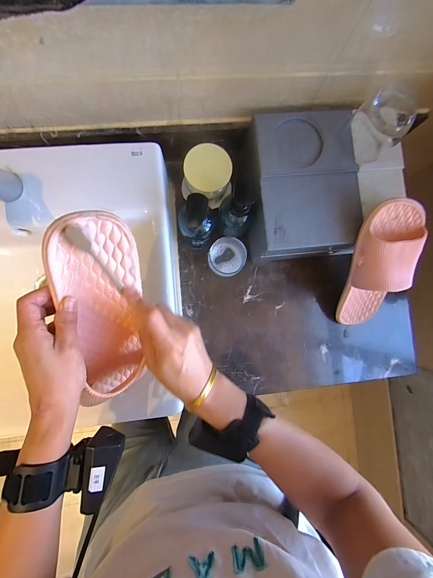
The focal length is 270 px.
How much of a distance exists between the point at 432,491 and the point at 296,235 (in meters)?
1.014

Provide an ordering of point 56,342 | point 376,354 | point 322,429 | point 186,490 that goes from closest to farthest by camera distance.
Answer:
point 56,342
point 186,490
point 376,354
point 322,429

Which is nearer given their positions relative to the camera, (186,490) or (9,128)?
(186,490)

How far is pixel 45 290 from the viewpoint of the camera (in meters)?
0.261

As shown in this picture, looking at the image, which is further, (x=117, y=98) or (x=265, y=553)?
(x=117, y=98)

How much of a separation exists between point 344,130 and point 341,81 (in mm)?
68

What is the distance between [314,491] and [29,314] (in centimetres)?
32.9

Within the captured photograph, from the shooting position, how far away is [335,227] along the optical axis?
0.446 m

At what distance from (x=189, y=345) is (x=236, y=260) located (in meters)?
0.298

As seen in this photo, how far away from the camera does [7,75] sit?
1.121 feet

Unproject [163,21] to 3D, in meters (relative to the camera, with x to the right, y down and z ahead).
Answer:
(-0.060, -0.303, 0.304)

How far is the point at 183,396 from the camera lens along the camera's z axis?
0.907 ft

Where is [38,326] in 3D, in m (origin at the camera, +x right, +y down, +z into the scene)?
(-0.161, 0.034, 0.242)

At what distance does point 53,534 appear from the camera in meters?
0.242

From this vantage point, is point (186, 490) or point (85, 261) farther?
point (186, 490)

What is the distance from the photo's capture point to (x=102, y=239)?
0.263 meters

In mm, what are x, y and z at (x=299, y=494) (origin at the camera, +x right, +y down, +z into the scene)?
(87, 216, 281)

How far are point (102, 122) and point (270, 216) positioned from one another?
0.320 m

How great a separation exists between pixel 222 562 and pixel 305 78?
0.573m

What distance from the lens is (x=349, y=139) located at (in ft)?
1.481

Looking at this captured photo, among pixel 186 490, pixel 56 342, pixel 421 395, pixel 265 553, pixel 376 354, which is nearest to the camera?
pixel 265 553

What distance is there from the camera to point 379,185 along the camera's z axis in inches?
18.06

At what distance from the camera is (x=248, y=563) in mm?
200
